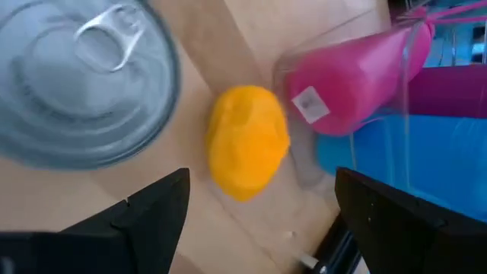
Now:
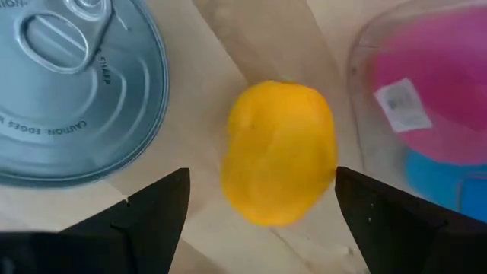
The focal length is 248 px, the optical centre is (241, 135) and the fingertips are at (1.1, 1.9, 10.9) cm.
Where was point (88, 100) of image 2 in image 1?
[121, 95]
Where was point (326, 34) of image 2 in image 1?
[258, 61]
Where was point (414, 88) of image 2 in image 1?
[316, 91]
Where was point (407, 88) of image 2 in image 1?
[312, 92]
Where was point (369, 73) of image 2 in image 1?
[287, 87]
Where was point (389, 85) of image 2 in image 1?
[300, 92]
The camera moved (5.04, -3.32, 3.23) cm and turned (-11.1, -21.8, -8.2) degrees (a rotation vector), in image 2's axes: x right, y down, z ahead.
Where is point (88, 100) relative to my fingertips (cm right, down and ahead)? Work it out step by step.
Match in image 1: (121, 95)
Lens distortion: small
Without the rotation = (121, 95) rotated by (11.1, 21.8, 8.2) degrees = (230, 40)
Shift in x = 230 - 88 = 142 px
Pixels from centre = 230 - 241 = -11 px
Depth = (focal length * move right - pixels from centre * move ahead) / shift = (248 * 5.04 - (-11) * 3.23) / 142 = (1249.92 - (-35.53)) / 142 = 1285.45 / 142 = 9.1 cm
Right of the camera = (x - centre x) * depth / focal length = (88 - 241) * 9.1 / 248 = -5.6 cm
Down from the camera = (y - centre y) * depth / focal length = (100 - 135) * 9.1 / 248 = -1.3 cm
From the fingertips = (right, down, depth) - fingertips = (-5.6, -1.3, 9.1) - (1.1, 1.9, 10.9) = (-6.7, -3.2, -1.8) cm
Would the fingertips close on that exact spot? no
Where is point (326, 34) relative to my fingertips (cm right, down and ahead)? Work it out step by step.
Match in image 1: (258, 61)
Lens distortion: small
Without the rotation = (258, 61) rotated by (11.1, 21.8, 8.2) degrees = (384, 3)
Shift in x = 384 - 326 = 58 px
Pixels from centre = 384 - 241 = 143 px
Depth = (focal length * move right - pixels from centre * move ahead) / shift = (248 * 5.04 - 143 * 3.23) / 58 = (1249.92 - 461.89) / 58 = 788.03 / 58 = 13.6 cm
Right of the camera = (x - centre x) * depth / focal length = (326 - 241) * 13.6 / 248 = 4.7 cm
Down from the camera = (y - centre y) * depth / focal length = (34 - 135) * 13.6 / 248 = -5.5 cm
From the fingertips = (right, down, depth) - fingertips = (4.7, -5.5, 13.6) - (1.1, 1.9, 10.9) = (3.6, -7.4, 2.7) cm
Would the fingertips close on that exact spot? no
